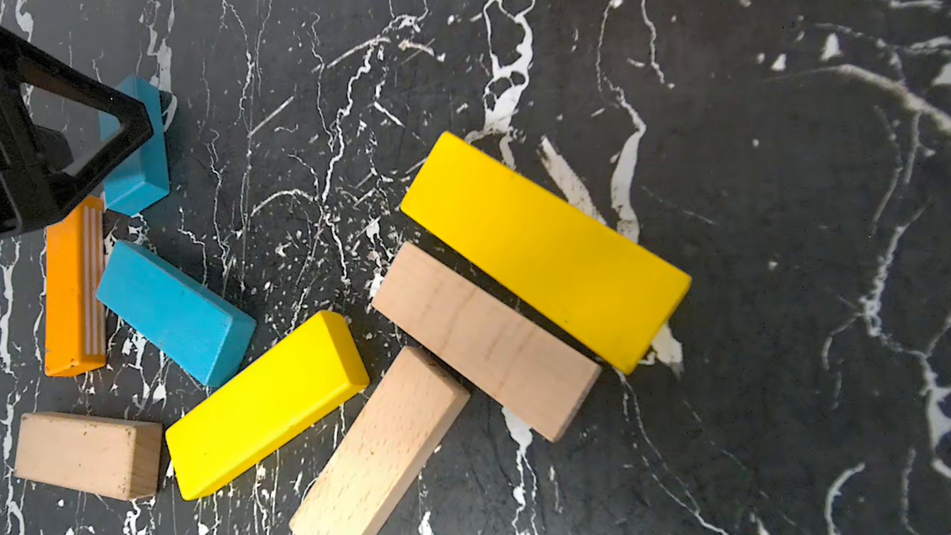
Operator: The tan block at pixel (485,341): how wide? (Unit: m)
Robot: 0.025
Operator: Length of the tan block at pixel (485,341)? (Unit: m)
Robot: 0.075
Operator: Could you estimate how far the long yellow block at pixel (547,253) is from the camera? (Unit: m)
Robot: 0.148
